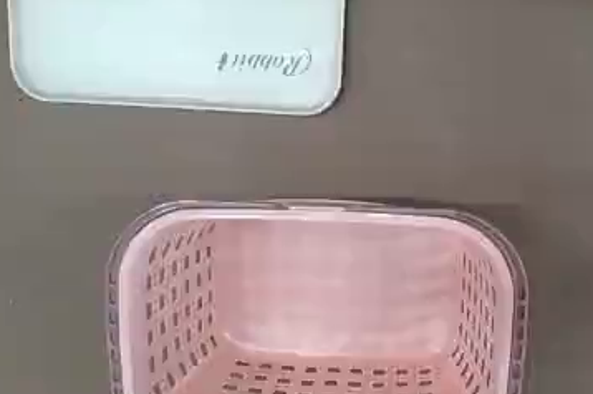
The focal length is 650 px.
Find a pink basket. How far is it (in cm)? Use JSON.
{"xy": [305, 335], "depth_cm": 63.7}
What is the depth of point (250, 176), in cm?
61.6
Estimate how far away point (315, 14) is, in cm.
58.7
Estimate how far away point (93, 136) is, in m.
0.612
